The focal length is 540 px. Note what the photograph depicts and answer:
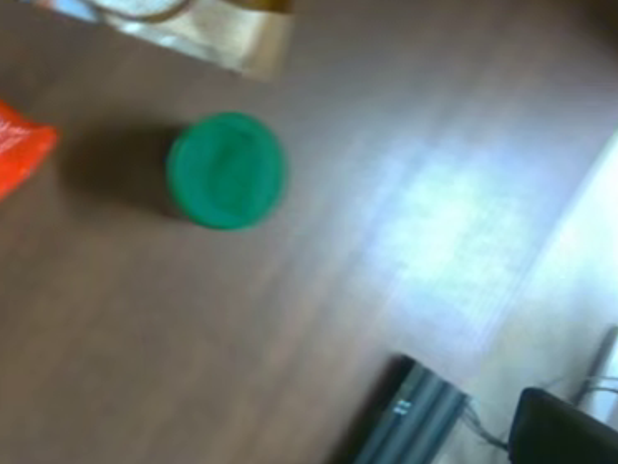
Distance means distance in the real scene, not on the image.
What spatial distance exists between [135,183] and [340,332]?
0.188m

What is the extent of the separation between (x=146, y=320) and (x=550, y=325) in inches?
58.17

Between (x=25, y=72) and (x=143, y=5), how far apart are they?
0.287 ft

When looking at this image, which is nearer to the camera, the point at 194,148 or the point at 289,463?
the point at 194,148

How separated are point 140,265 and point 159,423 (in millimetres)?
113

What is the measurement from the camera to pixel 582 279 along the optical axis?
1630 mm

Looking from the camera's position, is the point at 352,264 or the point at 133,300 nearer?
the point at 133,300

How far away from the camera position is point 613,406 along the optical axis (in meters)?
1.694

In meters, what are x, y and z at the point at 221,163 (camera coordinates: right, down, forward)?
(-0.048, -0.038, 0.290)

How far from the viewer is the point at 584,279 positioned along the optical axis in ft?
5.357

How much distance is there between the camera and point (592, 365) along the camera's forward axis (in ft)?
5.443

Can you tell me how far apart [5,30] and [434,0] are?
1.022 feet

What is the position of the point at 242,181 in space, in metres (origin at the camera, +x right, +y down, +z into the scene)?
(-0.037, -0.028, 0.294)

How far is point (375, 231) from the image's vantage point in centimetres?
42.0

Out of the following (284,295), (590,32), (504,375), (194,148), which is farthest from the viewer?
(504,375)

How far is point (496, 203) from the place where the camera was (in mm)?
457

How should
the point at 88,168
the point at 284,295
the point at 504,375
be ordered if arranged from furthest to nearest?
the point at 504,375 → the point at 284,295 → the point at 88,168

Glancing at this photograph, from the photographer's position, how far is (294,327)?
1.318 ft

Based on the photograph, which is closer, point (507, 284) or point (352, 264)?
point (352, 264)

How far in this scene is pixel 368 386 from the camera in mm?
427

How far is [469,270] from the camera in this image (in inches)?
17.80

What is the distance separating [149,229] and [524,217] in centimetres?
30.4

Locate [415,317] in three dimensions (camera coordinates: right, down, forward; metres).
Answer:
(0.081, 0.067, 0.437)
